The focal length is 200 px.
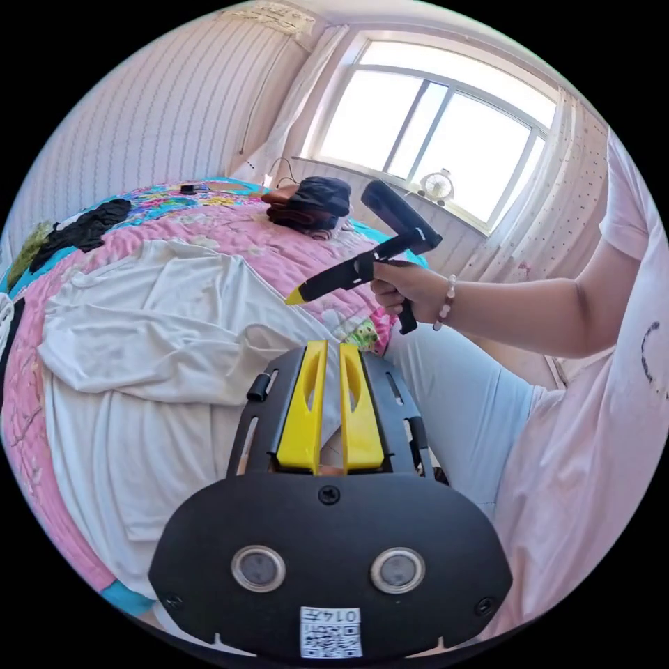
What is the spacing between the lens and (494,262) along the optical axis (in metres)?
1.191

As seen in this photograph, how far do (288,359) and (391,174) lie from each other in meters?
2.255

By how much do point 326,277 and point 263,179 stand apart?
8.073 feet

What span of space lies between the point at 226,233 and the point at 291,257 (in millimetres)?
270

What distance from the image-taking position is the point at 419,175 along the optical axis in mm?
1379

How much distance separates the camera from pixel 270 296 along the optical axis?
0.378 m

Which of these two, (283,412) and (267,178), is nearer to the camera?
(283,412)

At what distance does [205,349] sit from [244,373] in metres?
0.073

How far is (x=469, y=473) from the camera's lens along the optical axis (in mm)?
239

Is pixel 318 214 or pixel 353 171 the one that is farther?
pixel 353 171

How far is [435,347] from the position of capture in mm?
407

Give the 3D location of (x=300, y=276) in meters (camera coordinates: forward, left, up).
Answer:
(0.484, 0.098, 0.164)

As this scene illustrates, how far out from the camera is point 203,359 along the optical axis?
23.9 centimetres

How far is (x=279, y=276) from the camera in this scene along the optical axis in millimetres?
451

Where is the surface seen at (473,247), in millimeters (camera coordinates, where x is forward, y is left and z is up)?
(1338, -1157, 799)

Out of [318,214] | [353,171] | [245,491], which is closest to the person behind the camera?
[245,491]

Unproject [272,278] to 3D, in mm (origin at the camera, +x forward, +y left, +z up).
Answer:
(433, 157, 145)

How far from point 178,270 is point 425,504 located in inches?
21.36

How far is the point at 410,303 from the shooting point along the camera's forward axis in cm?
25.2

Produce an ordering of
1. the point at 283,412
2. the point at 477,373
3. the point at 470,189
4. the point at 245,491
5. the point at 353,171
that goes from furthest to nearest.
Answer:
the point at 353,171
the point at 470,189
the point at 477,373
the point at 283,412
the point at 245,491

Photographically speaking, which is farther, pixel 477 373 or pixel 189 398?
pixel 477 373

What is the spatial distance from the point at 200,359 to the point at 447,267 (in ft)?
6.099

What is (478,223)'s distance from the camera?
1343mm
